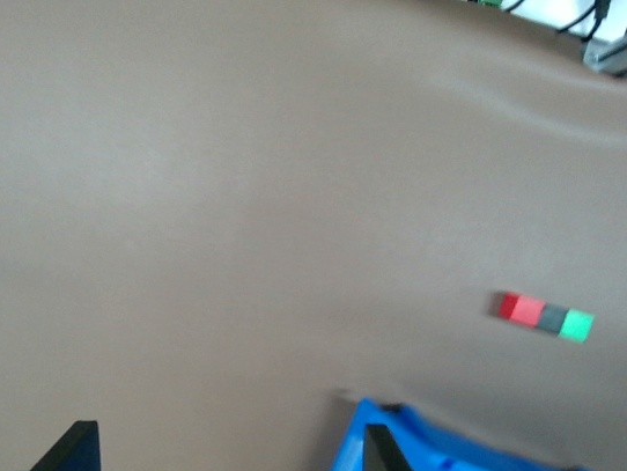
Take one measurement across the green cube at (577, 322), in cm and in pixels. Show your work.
Actual size ≈ 3.8 cm
Edges: (572, 339), (581, 311)
Size in the image = √((581 - 572)² + (339 - 311)²) = 29 px
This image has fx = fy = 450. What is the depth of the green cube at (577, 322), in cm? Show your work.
Distance = focal length × actual size / size in the image = 450 × 3.8 / 29 = 59.0 cm
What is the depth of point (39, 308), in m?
0.644
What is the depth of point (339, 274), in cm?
62.4
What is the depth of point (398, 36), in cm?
58.4
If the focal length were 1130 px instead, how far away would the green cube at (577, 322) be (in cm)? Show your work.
Distance = focal length × actual size / size in the image = 1130 × 3.8 / 29 = 148.1 cm
